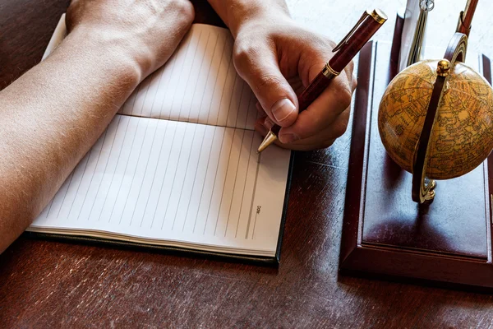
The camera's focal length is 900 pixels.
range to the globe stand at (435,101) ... 0.605 m
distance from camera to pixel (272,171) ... 0.719 m
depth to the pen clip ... 0.636 m
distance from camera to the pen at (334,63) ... 0.661 m
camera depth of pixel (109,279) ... 0.662 m
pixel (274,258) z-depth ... 0.670 m
